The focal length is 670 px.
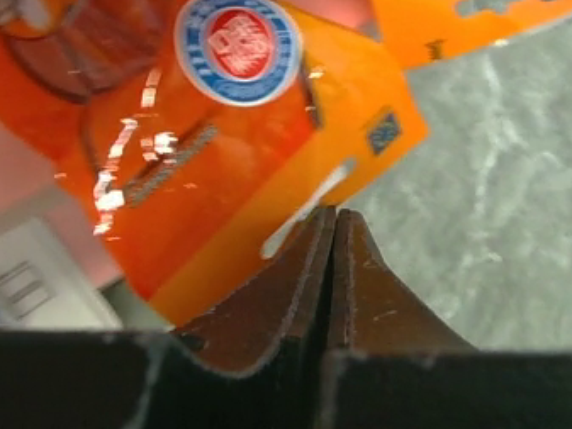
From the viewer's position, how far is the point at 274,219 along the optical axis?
0.132 metres

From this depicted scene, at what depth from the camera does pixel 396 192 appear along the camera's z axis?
0.390m

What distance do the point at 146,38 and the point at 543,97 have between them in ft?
1.272

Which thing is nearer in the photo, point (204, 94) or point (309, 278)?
point (309, 278)

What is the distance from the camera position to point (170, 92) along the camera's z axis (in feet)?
0.412

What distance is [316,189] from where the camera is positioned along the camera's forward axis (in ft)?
0.445

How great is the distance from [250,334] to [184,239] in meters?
0.049

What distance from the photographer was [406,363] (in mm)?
34

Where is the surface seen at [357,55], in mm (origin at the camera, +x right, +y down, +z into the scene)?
(15, -34, 139)

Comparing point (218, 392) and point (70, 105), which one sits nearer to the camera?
point (218, 392)

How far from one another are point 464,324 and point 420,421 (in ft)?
1.188

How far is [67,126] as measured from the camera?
12.7cm

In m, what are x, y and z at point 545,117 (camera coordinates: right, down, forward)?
(0.181, -0.067, 0.444)

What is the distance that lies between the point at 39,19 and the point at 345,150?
64mm

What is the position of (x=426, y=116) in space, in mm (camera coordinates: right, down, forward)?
(90, -62, 413)

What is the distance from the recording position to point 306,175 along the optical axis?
13.4 cm

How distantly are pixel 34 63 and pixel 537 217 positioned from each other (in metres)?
0.356

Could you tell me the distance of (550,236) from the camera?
1.358 feet

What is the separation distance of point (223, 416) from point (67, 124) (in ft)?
0.302

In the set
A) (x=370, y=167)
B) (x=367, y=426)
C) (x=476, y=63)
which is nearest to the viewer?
(x=367, y=426)

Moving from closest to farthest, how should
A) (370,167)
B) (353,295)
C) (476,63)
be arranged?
(353,295) < (370,167) < (476,63)

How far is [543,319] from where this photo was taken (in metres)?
0.394
